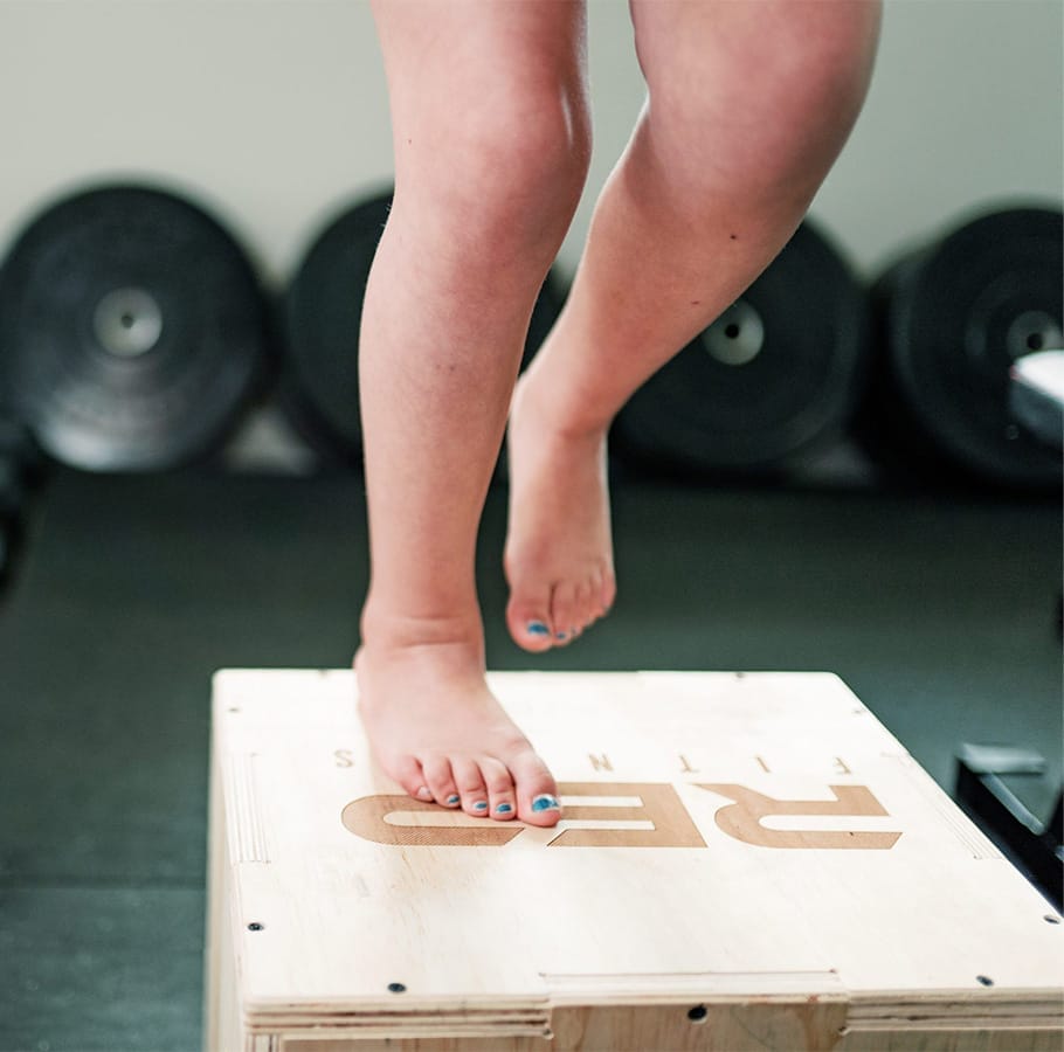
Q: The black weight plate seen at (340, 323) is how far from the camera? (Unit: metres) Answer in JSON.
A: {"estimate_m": 3.500}
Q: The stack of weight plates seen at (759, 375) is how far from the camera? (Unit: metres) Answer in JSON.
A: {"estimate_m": 3.585}
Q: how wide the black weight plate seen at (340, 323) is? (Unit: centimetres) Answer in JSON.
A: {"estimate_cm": 37.9}
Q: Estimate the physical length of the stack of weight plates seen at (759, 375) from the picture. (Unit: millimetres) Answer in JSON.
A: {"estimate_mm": 437}
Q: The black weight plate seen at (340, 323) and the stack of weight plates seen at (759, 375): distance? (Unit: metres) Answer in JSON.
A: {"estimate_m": 0.661}
